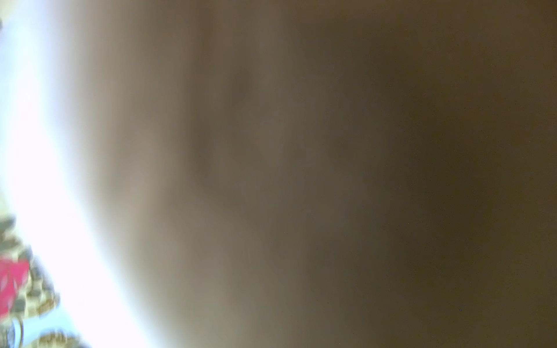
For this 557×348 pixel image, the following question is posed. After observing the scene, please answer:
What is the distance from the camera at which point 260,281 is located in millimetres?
29

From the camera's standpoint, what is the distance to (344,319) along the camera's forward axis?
0.085 ft
